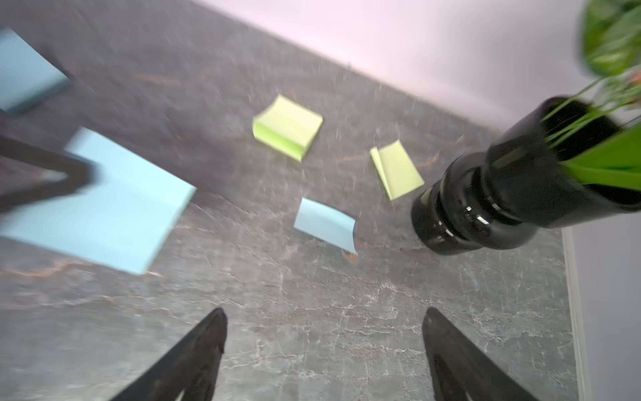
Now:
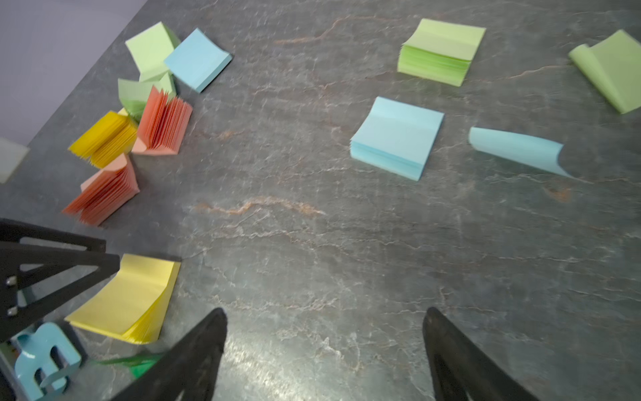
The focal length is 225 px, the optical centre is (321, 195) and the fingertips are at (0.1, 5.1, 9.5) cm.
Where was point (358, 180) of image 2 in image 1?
[200, 239]
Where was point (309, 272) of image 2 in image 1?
[129, 341]
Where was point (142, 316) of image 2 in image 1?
out of view
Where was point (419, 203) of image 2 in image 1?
[252, 263]
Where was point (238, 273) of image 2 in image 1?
[31, 354]
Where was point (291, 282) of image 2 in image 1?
[104, 355]
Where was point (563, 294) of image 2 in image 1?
[341, 334]
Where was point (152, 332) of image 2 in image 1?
out of view
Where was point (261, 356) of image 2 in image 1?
out of view
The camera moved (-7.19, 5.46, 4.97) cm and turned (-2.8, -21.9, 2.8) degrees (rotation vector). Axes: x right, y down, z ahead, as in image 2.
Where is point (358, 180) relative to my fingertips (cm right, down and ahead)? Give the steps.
In image 1: (200, 239)
Lens distortion: small
Corrected for the turn = (200, 239) rotated by (2.8, 21.9, -2.8) degrees = (298, 226)
Parallax in x = 298 − 358 = -60 px
Pixels from centre = 298 − 321 = -23 px
Depth = (focal length × move right − pixels from centre × move ahead) / parallax = (225 × (-7.19) − (-23) × 4.97) / (-60) = (-1617.75 − (-114.31)) / (-60) = -1503.44 / (-60) = 25.1 cm
Right of the camera ≈ 4.0 cm
Down from the camera ≈ -1.5 cm
Offset = (right, down, depth) − fingertips = (4.0, -1.5, 25.1) − (0.1, 5.1, 9.5) = (3.9, -6.6, 15.6) cm
Would closing now pinch that exact spot? no
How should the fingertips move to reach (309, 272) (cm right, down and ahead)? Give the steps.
In image 1: (129, 341)
Lens distortion: small
Corrected for the turn = (129, 341) rotated by (2.8, 21.9, -2.8) degrees = (253, 305)
Parallax in x = 253 − 309 = -56 px
Pixels from centre = 253 − 321 = -68 px
Depth = (focal length × move right − pixels from centre × move ahead) / parallax = (225 × (-7.19) − (-68) × 4.97) / (-56) = (-1617.75 − (-337.96)) / (-56) = -1279.79 / (-56) = 22.9 cm
Right of the camera ≈ -1.3 cm
Down from the camera ≈ 7.4 cm
Offset = (right, down, depth) − fingertips = (-1.3, 7.4, 22.9) − (0.1, 5.1, 9.5) = (-1.4, 2.3, 13.4) cm
Would closing now pinch that exact spot? no
